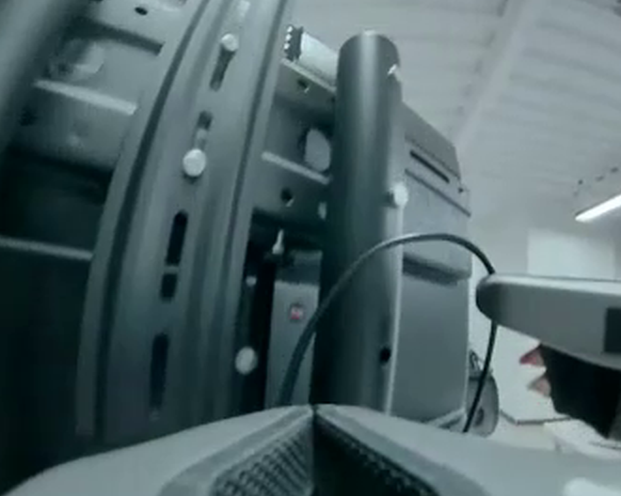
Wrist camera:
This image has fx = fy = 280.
**Say the depth of the spot at pixel [251, 337]. No need to be exact. Reply in plain English.**
I'd estimate 20 centimetres.

**Say the depth of the spot at pixel [458, 320]. No need to be exact. Reply in plain English.**
I'd estimate 47 centimetres.

**Say the depth of the spot at pixel [514, 215]. No need to be exact. Reply in plain English.**
I'd estimate 325 centimetres.

**Say the depth of the spot at pixel [253, 348]. No need to be exact. Reply in plain English.**
I'd estimate 20 centimetres.

**Say the depth of the spot at pixel [349, 215]. No need to be exact. Reply in plain English.**
I'd estimate 16 centimetres.

**Say the depth of the spot at pixel [401, 339]. No need to be exact. Reply in plain English.**
I'd estimate 36 centimetres.

**Give the 3D distance separating the spot at pixel [253, 348] and the spot at pixel [349, 215]. No need to be exact. Reply in plain English.**
It's about 12 centimetres.

**Checking: how far is the spot at pixel [426, 419] from my camera right now? No need to be exact. Reply in plain English.**
Estimated at 38 centimetres.

